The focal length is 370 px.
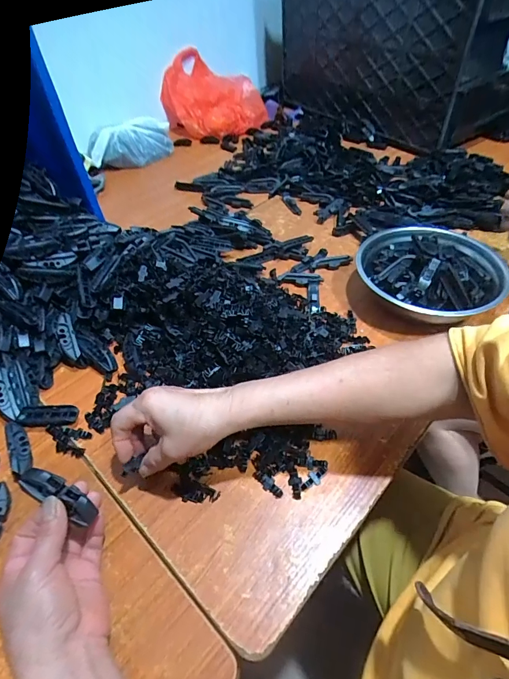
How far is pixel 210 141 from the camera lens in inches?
41.32

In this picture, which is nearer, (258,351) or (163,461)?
(163,461)

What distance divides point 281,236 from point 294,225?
0.04 m

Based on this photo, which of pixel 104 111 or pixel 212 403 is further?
pixel 104 111

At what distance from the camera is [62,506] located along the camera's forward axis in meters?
0.32

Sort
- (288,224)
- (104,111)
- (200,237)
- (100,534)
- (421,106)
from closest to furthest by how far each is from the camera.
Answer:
1. (100,534)
2. (200,237)
3. (288,224)
4. (421,106)
5. (104,111)

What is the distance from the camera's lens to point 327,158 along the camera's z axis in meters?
0.87

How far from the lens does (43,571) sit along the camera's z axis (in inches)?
11.04

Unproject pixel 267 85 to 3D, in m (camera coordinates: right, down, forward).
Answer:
(0.046, -0.897, 1.321)

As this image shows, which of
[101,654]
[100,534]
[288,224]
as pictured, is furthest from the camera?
[288,224]

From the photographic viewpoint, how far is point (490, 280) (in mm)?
538

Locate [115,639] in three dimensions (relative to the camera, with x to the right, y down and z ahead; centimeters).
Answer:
(-11.5, 24.9, 31.1)

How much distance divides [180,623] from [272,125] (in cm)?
120.2

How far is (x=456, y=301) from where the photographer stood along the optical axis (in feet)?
1.67

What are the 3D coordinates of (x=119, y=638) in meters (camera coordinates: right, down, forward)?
(-0.112, 0.249, 0.311)

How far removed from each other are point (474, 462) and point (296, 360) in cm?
44.8

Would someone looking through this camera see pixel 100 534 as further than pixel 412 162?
No

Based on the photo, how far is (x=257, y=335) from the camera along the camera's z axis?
464 mm

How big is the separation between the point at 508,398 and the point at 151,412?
0.30 metres

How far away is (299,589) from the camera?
0.33 metres

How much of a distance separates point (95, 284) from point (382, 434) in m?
0.42

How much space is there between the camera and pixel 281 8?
3.441ft

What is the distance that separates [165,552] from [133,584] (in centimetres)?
3.5
